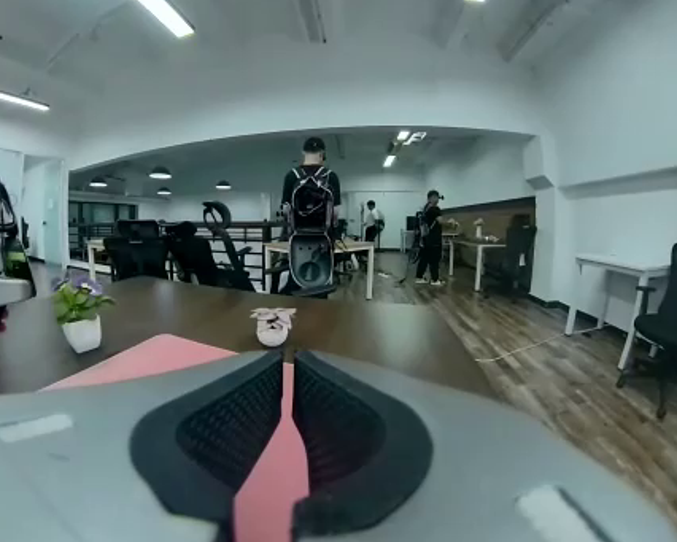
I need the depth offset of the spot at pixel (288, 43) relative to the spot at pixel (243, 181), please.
-2.51 m
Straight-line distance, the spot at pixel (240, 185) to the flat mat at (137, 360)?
5.15 m
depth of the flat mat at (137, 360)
0.33 m
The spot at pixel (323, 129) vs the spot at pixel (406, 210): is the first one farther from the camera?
No
